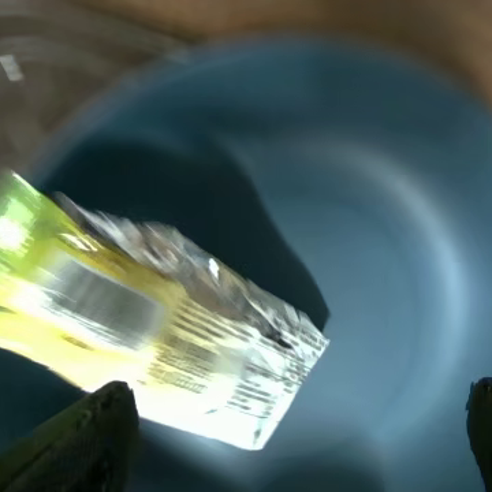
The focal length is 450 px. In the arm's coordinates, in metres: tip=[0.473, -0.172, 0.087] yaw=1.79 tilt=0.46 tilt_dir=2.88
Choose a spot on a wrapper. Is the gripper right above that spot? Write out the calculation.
Wrapper: at (131, 328)
Spot straight below the gripper: (260, 341)
Offset right in the image ≈ -0.038 m
Offset up in the image ≈ 0.009 m
Image right, in the arm's axes = (cos(yaw), sin(yaw)) = (cos(1.79), sin(1.79)) = (-0.217, 0.976)
Image up, in the arm's axes = (-sin(yaw), cos(yaw)) = (-0.976, -0.217)
Move = offset right × image right + offset up × image up = -0.038 × (-0.217, 0.976) + 0.009 × (-0.976, -0.217) = (-0.001, -0.039) m
New position = tip + move = (0.473, -0.172) + (-0.001, -0.039) = (0.472, -0.211) m
Length of the move = √((-0.001)² + (-0.039)²) = 0.039 m
Lined up (within 0.02 m)? 0.039 ≥ 0.02, so no
